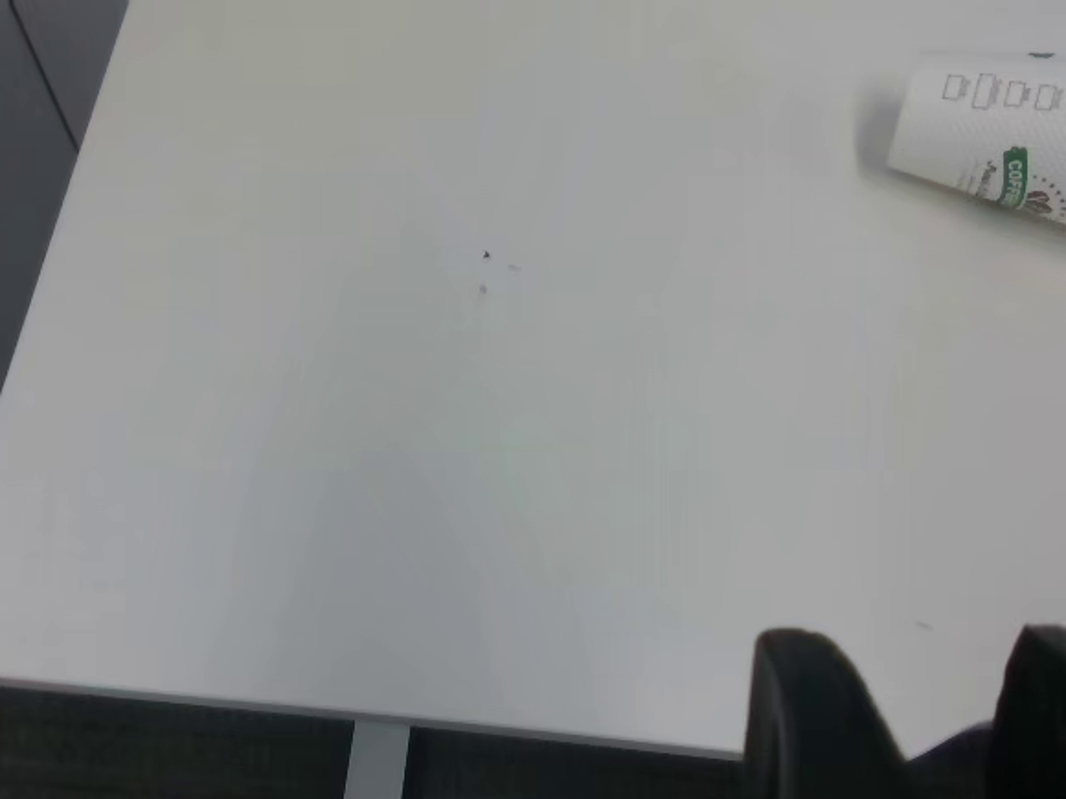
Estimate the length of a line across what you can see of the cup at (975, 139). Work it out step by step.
Actual span ~ 6.6 cm
Opposite edges: (975, 56), (975, 197)
Span in the image = 197 - 56 = 141 px
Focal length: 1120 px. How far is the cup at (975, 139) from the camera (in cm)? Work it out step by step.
Distance from the camera = focal length * actual span / span in the image = 1120 * 6.6 / 141 = 52.4 cm
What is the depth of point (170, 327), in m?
0.535
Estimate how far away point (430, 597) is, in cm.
47.4
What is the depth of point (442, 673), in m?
0.460
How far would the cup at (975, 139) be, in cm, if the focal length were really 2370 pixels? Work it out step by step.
Distance from the camera = focal length * actual span / span in the image = 2370 * 6.6 / 141 = 110.9 cm
